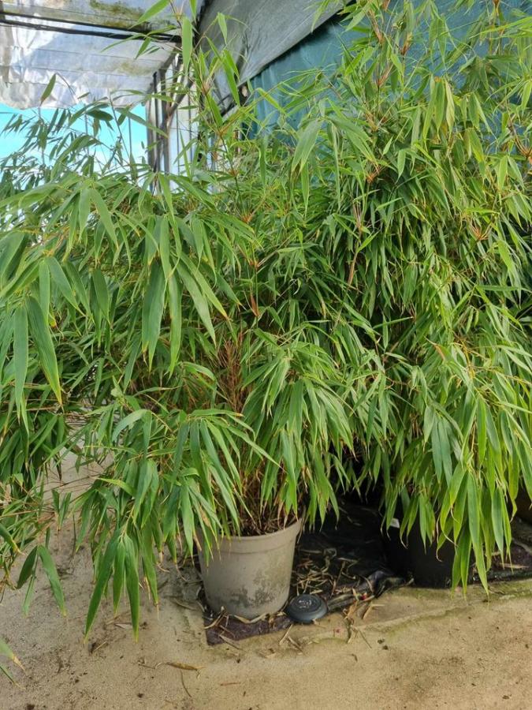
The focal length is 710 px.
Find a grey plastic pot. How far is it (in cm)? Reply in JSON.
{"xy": [250, 573], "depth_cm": 202.5}
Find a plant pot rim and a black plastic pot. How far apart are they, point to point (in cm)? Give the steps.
Plant pot rim: pixel (256, 539), depth ≈ 196.8 cm
Black plastic pot: pixel (418, 558), depth ≈ 216.6 cm
Gap in the image plane ≈ 50.4 cm
Depth gap = 216.6 - 196.8 = 19.8 cm
Straight-line distance = √(gap in the image plane² + depth gap²) = √(50.4² + 19.8²) = 54.1 cm
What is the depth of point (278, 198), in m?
1.831
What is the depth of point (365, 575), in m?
2.232
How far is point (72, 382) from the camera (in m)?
1.767
